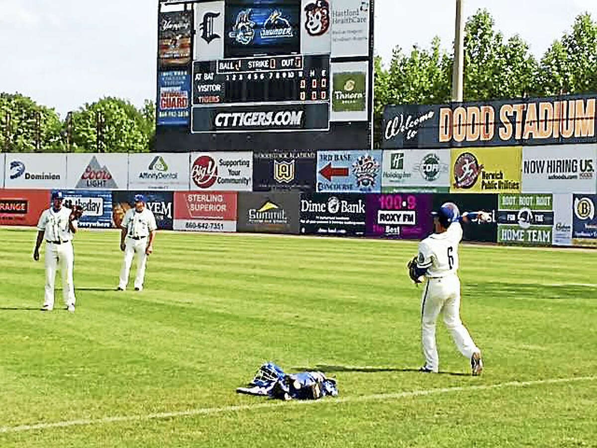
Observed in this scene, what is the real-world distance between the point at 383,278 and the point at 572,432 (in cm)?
1577

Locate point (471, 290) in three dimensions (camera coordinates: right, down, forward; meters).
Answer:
(3.42, 1.31, 21.92)

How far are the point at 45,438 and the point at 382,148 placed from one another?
43.9 meters

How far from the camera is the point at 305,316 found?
16.7 m

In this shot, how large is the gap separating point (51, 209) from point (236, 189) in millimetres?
38052

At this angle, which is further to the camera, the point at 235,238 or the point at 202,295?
the point at 235,238

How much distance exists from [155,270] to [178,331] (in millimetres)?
11641

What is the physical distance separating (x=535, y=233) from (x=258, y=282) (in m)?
23.6

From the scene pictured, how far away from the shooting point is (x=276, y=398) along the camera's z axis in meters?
10.2

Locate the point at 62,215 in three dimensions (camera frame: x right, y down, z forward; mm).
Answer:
(-3578, -132, 16859)

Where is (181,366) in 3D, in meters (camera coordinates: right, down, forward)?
(-1.27, 1.54, 12.00)

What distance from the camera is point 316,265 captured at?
95.4ft

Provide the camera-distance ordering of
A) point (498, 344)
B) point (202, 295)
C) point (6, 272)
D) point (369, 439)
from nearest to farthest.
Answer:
point (369, 439), point (498, 344), point (202, 295), point (6, 272)

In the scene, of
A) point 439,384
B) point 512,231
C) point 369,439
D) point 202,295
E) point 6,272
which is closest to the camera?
point 369,439

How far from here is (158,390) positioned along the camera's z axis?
10.6 metres

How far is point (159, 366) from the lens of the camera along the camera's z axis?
1195 cm

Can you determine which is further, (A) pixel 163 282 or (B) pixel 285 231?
(B) pixel 285 231

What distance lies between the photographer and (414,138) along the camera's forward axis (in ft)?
167

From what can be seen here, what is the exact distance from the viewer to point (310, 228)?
51.4 metres

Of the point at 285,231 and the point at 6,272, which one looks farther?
the point at 285,231

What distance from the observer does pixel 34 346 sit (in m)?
13.3

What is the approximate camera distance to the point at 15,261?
93.8 feet

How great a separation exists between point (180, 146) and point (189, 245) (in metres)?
16.4
